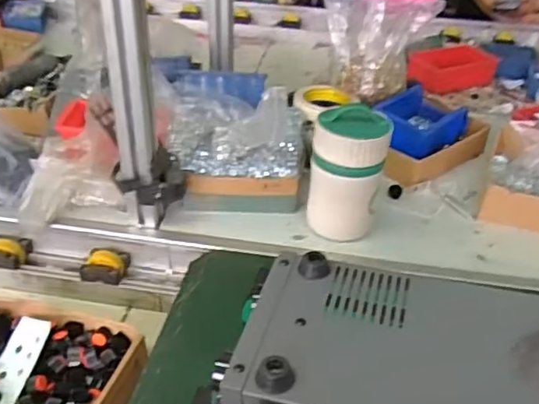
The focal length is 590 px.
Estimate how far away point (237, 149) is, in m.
0.773
